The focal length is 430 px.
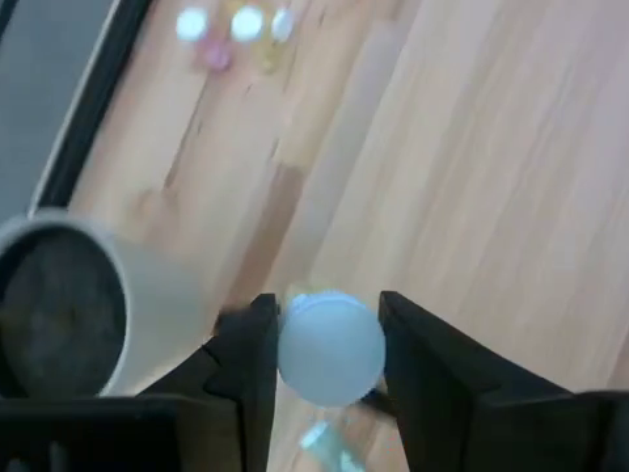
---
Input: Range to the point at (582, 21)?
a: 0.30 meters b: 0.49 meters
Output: a
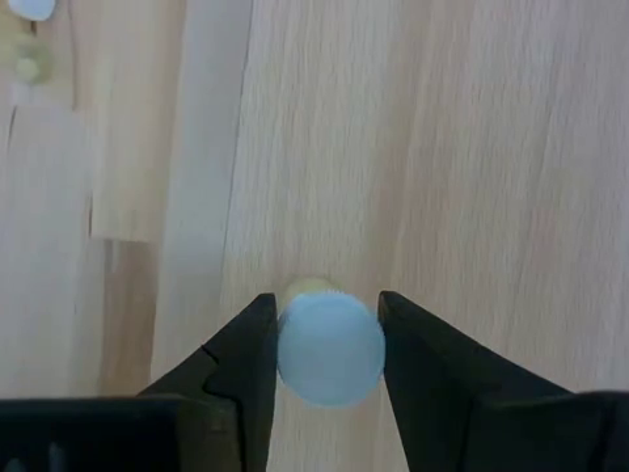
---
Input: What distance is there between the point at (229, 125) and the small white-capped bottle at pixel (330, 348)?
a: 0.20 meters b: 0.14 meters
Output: b
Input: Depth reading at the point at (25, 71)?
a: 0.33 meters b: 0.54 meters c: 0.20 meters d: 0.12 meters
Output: c
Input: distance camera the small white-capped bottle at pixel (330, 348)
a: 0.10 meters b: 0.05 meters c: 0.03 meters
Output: a
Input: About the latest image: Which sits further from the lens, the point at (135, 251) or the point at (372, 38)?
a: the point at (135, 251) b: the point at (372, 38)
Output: a
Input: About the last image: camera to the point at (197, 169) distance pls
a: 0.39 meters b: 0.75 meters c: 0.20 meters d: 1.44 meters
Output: c
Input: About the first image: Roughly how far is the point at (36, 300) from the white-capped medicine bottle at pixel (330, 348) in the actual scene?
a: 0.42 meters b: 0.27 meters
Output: b
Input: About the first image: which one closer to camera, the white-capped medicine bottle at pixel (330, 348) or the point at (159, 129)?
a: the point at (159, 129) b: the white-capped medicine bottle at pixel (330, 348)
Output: b
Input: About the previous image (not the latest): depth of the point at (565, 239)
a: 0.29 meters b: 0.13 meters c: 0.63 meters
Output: a
